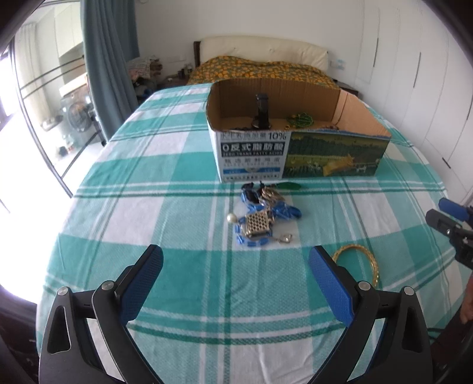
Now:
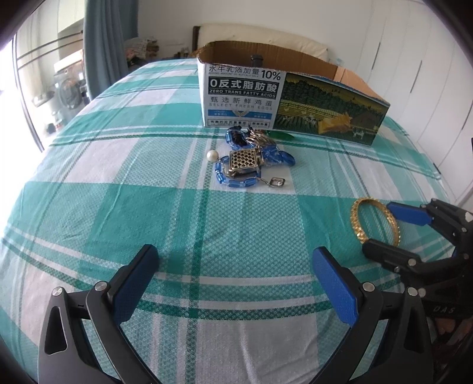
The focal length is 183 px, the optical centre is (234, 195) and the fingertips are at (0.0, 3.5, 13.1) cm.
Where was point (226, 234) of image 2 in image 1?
[247, 286]
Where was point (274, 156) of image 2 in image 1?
[283, 213]
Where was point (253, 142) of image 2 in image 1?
[265, 201]
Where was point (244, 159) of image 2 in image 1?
[258, 223]
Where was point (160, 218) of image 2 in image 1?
[197, 276]
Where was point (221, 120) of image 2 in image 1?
[235, 177]
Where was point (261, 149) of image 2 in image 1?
[271, 210]
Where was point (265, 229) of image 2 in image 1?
[276, 280]
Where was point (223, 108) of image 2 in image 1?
[237, 167]
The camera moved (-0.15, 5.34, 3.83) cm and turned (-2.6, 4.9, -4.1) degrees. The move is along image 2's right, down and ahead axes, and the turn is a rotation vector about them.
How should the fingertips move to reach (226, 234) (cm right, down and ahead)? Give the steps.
Same point in image 1: (247, 286)
Lens distortion: too large to triangulate
Depth ≈ 12.6 cm
Right of the camera = (x - centre x) * depth / focal length = (226 - 234) * 12.6 / 183 = -0.6 cm
Down from the camera = (y - centre y) * depth / focal length = (234 - 195) * 12.6 / 183 = 2.7 cm
Offset = (right, down, depth) - fingertips = (-0.6, 2.7, 12.6) - (0.0, 3.5, 13.1) = (-0.6, -0.8, -0.5) cm
If I closed now, would that point be between the fingertips? yes
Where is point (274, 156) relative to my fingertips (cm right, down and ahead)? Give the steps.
Same point in image 1: (283, 213)
Lens distortion: small
With the camera's turn undone = (283, 213) rotated by (2.6, -4.9, 4.1) degrees = (265, 207)
Shift in y = 207 - 156 = 51 px
Pixels from centre = 207 - 195 = 12 px
Depth = (focal length * move down - pixels from centre * move ahead) / shift = (183 * 5.34 - 12 * 3.83) / 51 = (977.22 - 45.96) / 51 = 931.26 / 51 = 18.3 cm
Right of the camera = (x - centre x) * depth / focal length = (274 - 234) * 18.3 / 183 = 4.0 cm
Down from the camera = (y - centre y) * depth / focal length = (156 - 195) * 18.3 / 183 = -3.9 cm
Offset = (right, down, depth) - fingertips = (4.0, -3.9, 18.3) - (0.0, 3.5, 13.1) = (4.0, -7.4, 5.2) cm
If I closed now, would that point be between the fingertips? no
